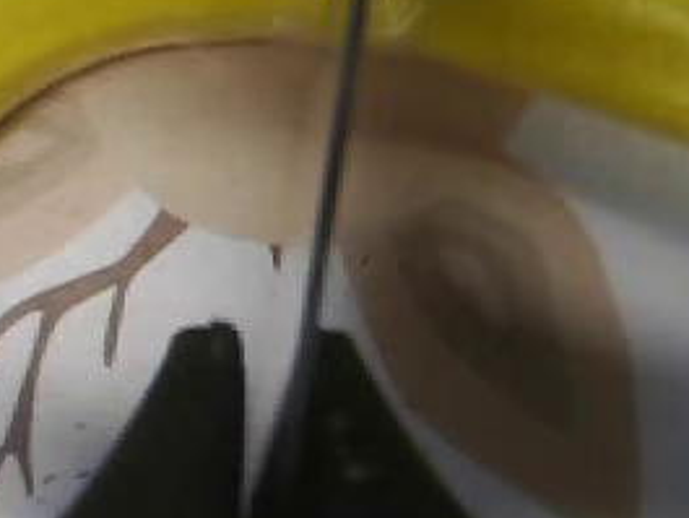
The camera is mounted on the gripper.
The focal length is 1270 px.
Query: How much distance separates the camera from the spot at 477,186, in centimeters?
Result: 20.1 centimeters.
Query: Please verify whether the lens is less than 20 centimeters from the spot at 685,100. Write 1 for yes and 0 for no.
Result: 1
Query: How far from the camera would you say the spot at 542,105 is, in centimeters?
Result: 20.1 centimeters.
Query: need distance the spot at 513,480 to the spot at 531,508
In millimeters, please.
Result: 5 millimeters.
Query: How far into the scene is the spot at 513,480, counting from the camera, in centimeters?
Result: 20.2 centimeters.
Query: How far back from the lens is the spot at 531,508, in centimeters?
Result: 20.2 centimeters.
